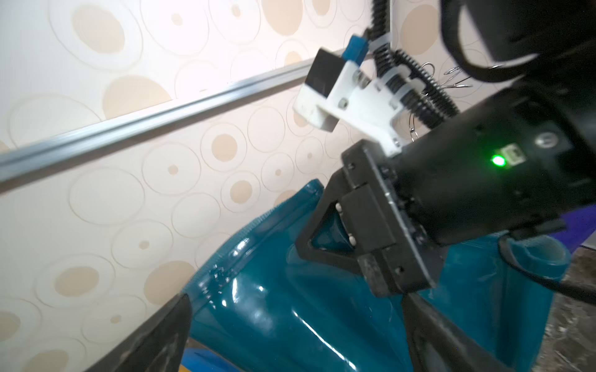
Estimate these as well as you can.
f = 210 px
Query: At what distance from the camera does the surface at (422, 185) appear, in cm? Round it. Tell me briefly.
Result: In camera coordinates, the surface at (422, 185) has a depth of 10 cm.
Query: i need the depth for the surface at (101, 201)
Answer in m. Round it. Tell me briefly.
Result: Along the camera's viewing axis, the surface at (101, 201) is 0.37 m out.
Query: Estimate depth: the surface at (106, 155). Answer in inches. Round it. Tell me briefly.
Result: The surface at (106, 155) appears at a camera distance of 14 in.
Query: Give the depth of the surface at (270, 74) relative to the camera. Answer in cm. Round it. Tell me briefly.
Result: In camera coordinates, the surface at (270, 74) has a depth of 44 cm.
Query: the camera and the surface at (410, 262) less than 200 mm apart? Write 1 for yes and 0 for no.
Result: 1
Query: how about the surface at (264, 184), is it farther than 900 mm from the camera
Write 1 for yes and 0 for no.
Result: 0
